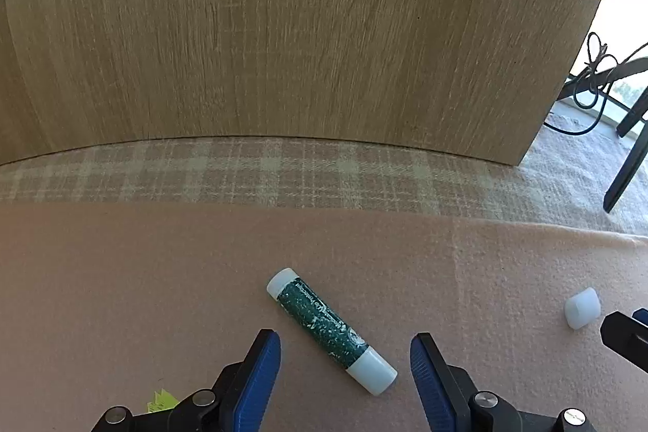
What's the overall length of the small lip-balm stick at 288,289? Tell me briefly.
Looks like 2.8 inches.
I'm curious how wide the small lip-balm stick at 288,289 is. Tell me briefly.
Roughly 0.6 inches.
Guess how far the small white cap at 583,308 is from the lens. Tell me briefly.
Maybe 6.2 inches.
